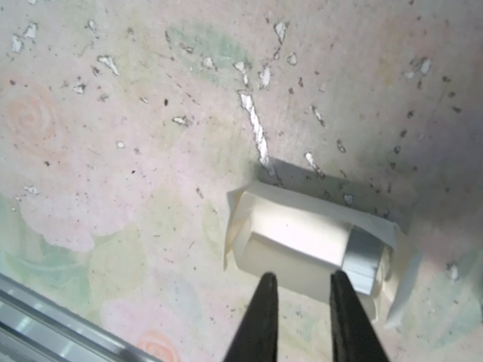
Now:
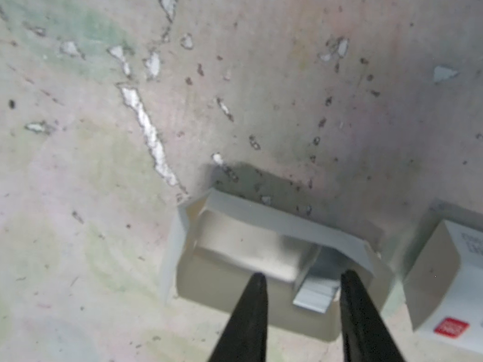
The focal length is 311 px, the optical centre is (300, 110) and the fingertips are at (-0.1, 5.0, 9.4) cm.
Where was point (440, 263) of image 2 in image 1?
out of view
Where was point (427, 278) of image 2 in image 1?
out of view
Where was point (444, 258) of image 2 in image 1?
out of view
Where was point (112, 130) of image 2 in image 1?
[230, 127]
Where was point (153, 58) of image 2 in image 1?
[265, 71]
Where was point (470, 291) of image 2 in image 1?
out of view
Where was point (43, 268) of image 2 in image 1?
[172, 230]
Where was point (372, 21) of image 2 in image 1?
[455, 43]
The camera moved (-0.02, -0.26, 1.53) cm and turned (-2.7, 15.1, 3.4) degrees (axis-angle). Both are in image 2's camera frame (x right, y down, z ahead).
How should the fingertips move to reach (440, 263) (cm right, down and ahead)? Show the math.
Same point in image 1: out of view, so can't triangulate
Depth by eye ≈ 9.7 cm
Right of the camera ≈ 4.4 cm
Down from the camera ≈ 4.4 cm
Offset = (right, down, depth) - fingertips = (4.4, 4.4, 9.7) - (-0.1, 5.0, 9.4) = (4.5, -0.6, 0.3) cm
Would the fingertips close on that exact spot? maybe
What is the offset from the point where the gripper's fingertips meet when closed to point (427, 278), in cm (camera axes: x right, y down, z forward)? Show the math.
Same point in image 1: out of view, so can't triangulate
Depth by eye ≈ 10.1 cm
Right of the camera ≈ 4.1 cm
Down from the camera ≈ 5.1 cm
Offset = (right, down, depth) - fingertips = (4.1, 5.1, 10.1) - (-0.1, 5.0, 9.4) = (4.2, 0.1, 0.7) cm
Would the fingertips close on that exact spot? maybe
